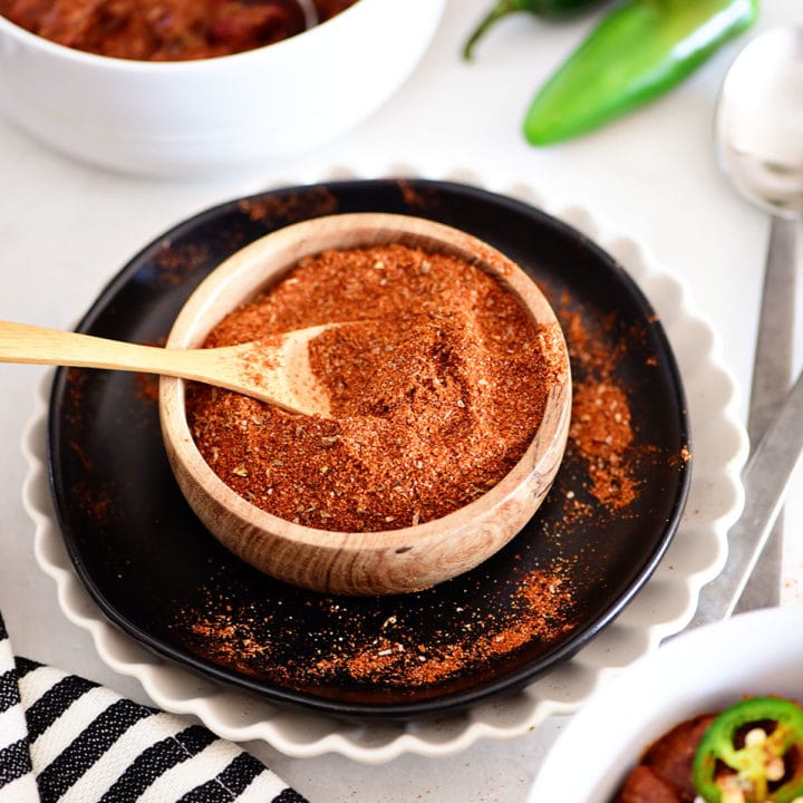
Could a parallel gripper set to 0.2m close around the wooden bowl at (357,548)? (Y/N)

Y.

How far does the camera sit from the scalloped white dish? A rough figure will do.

0.38m.

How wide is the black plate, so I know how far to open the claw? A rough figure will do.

0.16m.

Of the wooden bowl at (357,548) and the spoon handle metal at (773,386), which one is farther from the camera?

The spoon handle metal.

